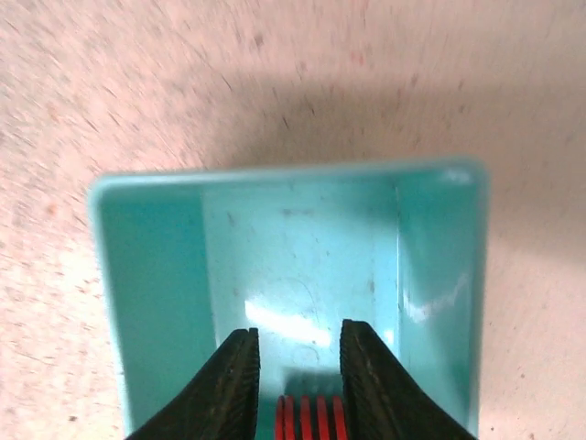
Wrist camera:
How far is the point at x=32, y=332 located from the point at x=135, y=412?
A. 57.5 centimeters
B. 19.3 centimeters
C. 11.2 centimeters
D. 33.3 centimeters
C.
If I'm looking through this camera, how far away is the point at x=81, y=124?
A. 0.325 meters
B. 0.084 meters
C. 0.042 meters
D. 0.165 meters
D.
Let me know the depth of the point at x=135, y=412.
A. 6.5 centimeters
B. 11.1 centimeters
B.
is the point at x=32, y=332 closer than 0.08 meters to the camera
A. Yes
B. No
B.
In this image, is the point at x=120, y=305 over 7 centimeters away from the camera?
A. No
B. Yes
B.
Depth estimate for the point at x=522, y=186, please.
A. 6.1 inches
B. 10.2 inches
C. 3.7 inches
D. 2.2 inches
A.
